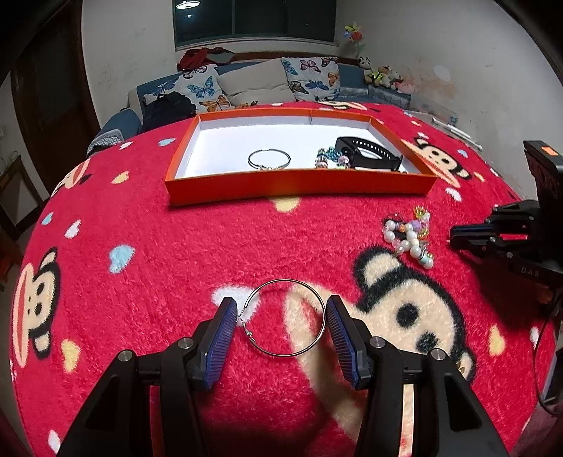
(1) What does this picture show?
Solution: Black robot grippers work at a table covered in red patterned cloth, with a thin ring between two of the fingers and a tray of accessories behind it.
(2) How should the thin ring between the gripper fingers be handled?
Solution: Gently, without squeezing or bending it
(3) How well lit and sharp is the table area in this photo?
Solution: Brightly lit and mostly sharp
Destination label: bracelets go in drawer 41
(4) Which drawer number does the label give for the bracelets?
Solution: The label says the bracelets go in drawer 41.
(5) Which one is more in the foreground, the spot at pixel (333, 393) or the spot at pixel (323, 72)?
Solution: the spot at pixel (333, 393)
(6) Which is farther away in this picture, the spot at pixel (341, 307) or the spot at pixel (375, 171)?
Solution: the spot at pixel (375, 171)
